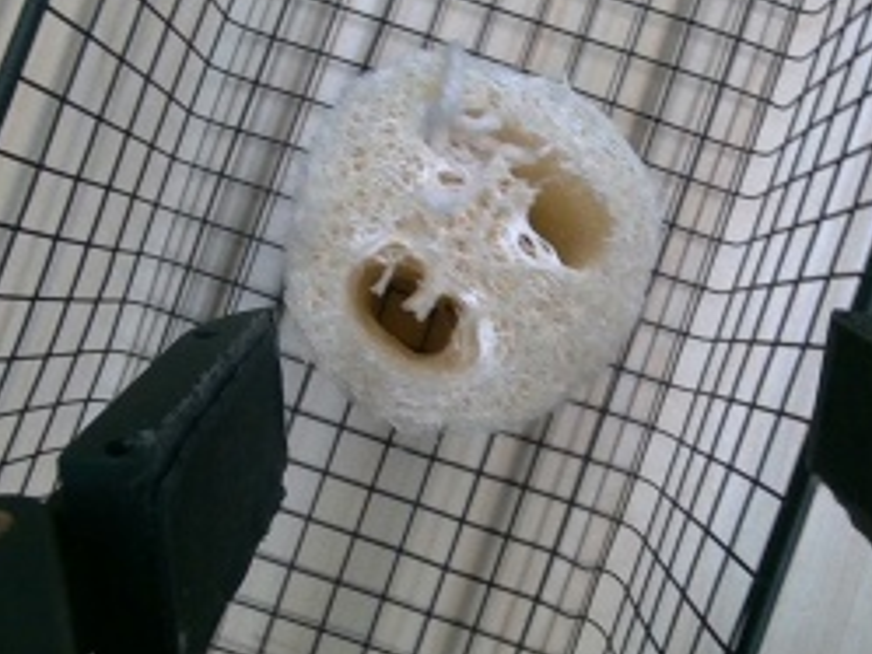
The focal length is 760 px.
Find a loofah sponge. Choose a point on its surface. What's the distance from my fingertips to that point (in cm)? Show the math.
Where the fingertips would meet: pixel (548, 358), depth ≈ 11.4 cm
Loofah sponge: pixel (474, 239), depth ≈ 12.0 cm
Ahead = object depth - fingertip depth = 12.0 - 11.4 = 0.6 cm
Right of the fingertips ≈ -1.1 cm
Down from the fingertips ≈ -1.8 cm
Distance = √(ahead² + right² + down²) = √(0.6² + (-1.1)² + (-1.8)²) = 2.2 cm
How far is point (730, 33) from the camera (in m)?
0.201
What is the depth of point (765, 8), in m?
0.203
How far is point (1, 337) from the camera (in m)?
0.198
